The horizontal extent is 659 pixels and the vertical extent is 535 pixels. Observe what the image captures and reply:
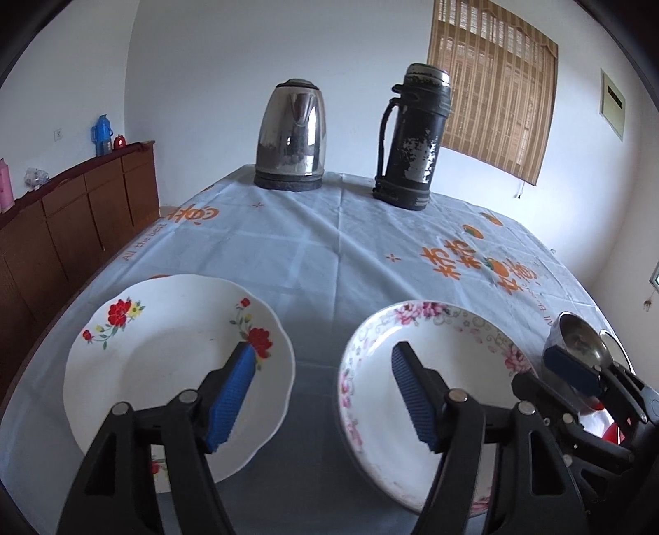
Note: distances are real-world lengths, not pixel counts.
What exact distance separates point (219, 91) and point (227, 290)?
1.966 m

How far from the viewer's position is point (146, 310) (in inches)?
6.98

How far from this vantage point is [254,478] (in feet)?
0.364

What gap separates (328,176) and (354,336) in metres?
0.569

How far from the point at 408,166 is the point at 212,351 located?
48.0 centimetres

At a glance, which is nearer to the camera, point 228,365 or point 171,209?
point 228,365

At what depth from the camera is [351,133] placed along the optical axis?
1.502 m

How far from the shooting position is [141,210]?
1737 millimetres

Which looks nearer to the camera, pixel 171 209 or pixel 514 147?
pixel 514 147

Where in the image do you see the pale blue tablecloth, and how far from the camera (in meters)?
[321,255], 0.312 meters

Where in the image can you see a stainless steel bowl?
[585, 341]

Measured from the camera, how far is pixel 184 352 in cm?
17.0

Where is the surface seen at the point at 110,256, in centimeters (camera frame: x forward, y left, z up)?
(147.2, 167.8, 19.7)

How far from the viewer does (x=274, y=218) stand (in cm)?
37.9

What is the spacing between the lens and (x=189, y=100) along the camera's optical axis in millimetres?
1403

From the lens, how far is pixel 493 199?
1.597m

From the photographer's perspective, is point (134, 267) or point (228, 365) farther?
point (134, 267)

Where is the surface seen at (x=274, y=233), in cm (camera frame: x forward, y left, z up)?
(34.0, 6.5, 6.6)

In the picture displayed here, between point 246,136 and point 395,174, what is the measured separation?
1.571 metres
